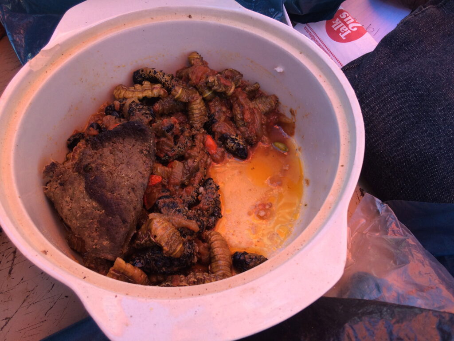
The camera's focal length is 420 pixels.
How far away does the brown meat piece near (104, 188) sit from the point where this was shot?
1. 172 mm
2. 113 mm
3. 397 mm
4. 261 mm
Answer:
4.
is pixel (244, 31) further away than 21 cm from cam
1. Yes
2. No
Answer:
1.
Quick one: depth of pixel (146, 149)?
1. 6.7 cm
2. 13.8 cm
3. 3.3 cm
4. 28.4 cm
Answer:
4.
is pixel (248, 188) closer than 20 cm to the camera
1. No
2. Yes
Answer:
1.
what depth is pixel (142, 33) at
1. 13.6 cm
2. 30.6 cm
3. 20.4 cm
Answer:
2.
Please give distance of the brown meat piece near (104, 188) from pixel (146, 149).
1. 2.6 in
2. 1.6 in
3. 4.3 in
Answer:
2.
